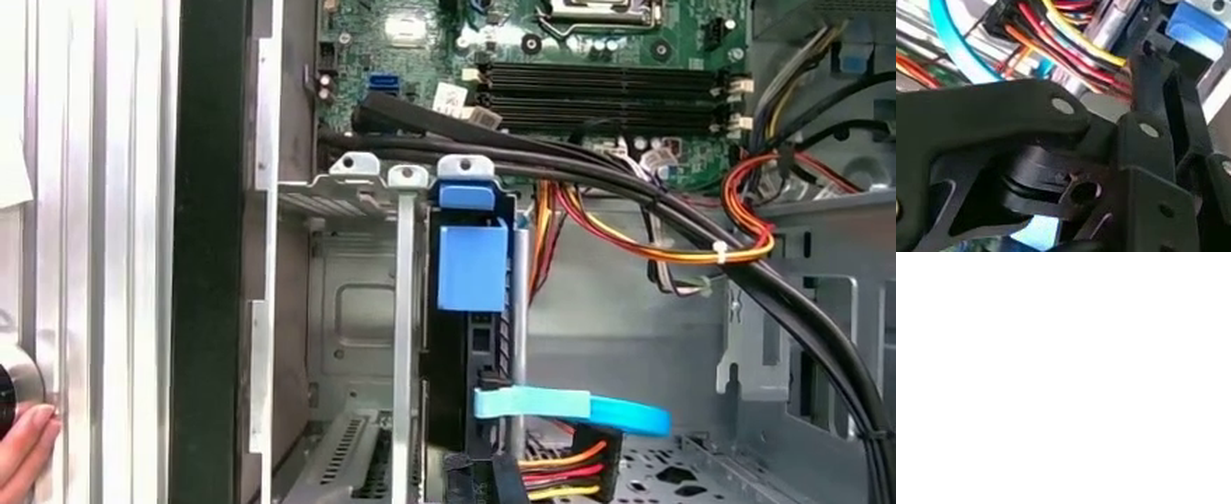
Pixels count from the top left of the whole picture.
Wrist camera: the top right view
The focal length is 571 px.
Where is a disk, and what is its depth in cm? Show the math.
Location: (1189, 30)
Opposite edges: (1171, 15), (1224, 46)
Span in pixels = √((1224 - 1171)² + (46 - 15)²) = 61 px
Real span ≈ 1.7 cm
Depth = focal length × real span / span in pixels = 571 × 1.7 / 61 = 15.9 cm
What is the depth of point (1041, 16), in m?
0.162
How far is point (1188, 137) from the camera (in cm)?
13.9
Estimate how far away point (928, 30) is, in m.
0.326
